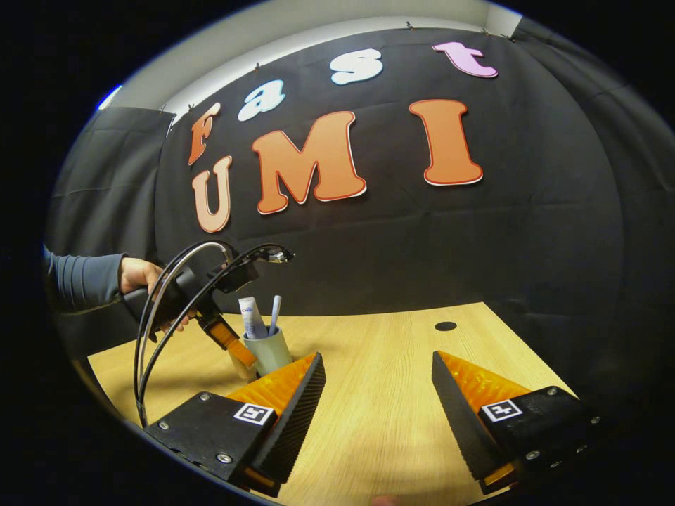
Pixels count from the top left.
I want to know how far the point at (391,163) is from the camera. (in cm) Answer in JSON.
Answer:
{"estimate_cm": 52.8}
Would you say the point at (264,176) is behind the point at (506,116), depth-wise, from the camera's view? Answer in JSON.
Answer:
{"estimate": true}
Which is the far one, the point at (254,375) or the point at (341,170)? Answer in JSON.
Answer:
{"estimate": "point at (341,170)"}
